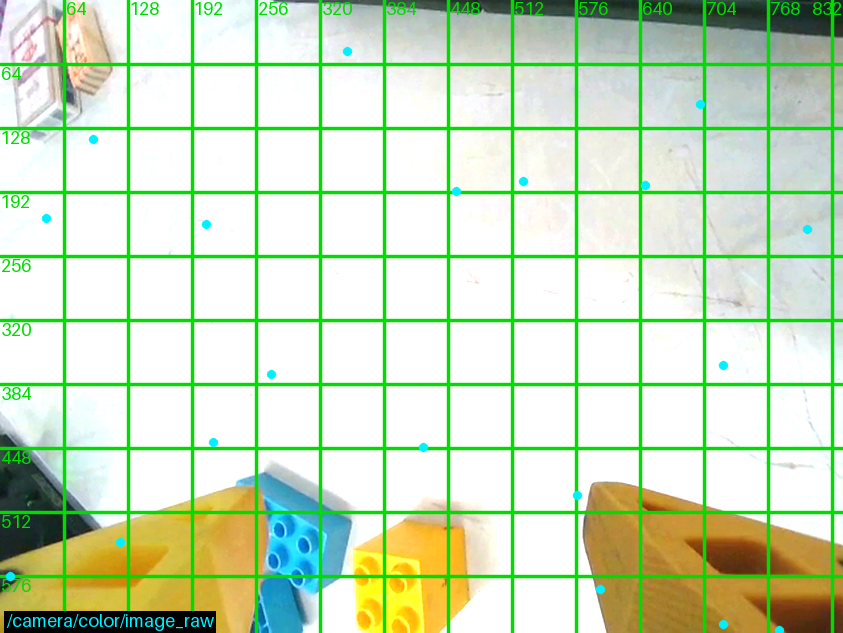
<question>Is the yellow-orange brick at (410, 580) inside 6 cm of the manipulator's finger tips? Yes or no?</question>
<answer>no</answer>
